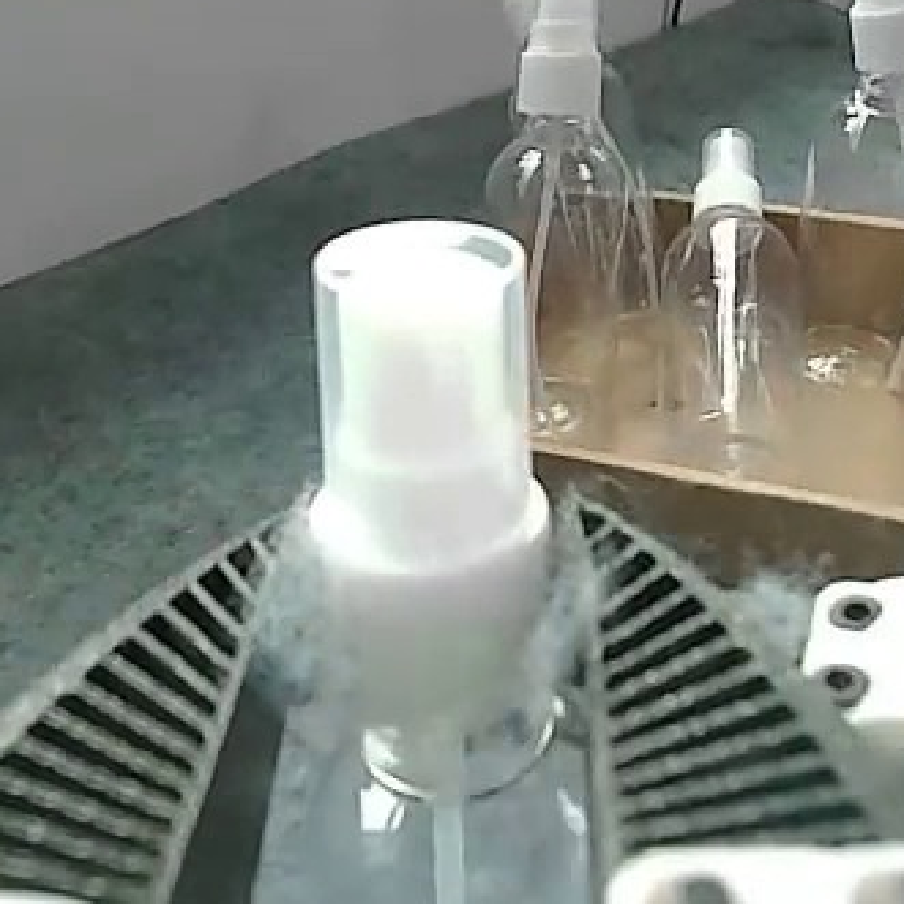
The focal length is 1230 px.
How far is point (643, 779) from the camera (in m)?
0.091
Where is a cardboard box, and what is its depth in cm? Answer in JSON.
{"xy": [897, 482], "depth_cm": 38.1}
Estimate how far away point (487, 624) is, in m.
0.110
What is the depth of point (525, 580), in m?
0.111
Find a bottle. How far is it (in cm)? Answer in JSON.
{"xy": [733, 288], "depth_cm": 41.1}
